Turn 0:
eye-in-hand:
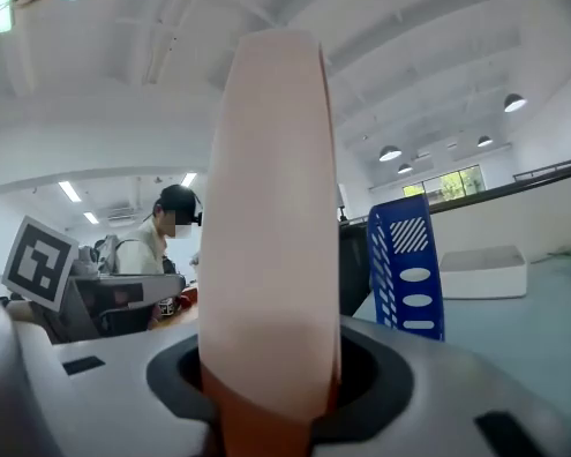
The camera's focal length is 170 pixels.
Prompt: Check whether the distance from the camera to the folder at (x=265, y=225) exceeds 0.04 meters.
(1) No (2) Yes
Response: 2

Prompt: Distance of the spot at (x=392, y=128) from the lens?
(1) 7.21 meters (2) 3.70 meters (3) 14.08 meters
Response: 2

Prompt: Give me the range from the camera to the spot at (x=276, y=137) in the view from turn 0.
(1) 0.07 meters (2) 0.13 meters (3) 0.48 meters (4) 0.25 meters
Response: 1

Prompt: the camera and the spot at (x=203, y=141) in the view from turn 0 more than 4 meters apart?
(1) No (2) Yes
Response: 1

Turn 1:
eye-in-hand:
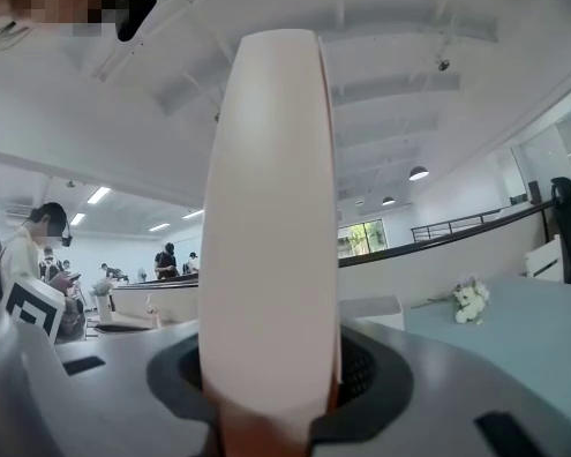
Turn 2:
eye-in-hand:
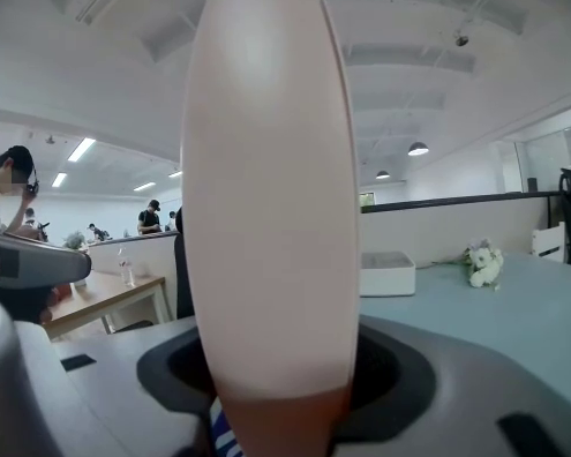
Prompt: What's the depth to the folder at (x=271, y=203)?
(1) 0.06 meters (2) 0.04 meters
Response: 1

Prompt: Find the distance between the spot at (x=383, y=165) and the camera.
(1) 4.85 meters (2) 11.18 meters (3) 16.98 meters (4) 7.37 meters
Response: 1

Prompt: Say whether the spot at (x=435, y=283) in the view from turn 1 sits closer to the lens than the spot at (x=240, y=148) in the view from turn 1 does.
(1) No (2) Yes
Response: 1

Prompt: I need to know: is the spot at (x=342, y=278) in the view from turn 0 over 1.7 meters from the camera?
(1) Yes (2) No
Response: 2

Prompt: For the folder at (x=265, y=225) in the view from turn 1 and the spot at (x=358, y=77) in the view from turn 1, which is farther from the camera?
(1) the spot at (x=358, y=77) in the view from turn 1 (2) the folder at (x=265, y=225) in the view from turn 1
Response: 1

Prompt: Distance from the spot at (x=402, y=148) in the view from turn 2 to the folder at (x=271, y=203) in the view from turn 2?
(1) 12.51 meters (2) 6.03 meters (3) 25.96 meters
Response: 2

